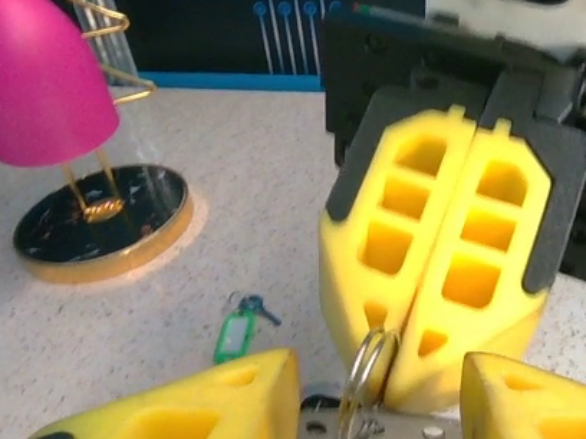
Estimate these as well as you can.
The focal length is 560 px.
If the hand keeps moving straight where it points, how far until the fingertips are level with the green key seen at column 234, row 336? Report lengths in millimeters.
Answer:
Approx. 236mm.
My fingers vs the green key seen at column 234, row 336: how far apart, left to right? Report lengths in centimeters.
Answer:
10cm to the left.
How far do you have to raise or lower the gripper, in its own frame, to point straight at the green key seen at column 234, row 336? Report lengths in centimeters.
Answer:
21cm down.
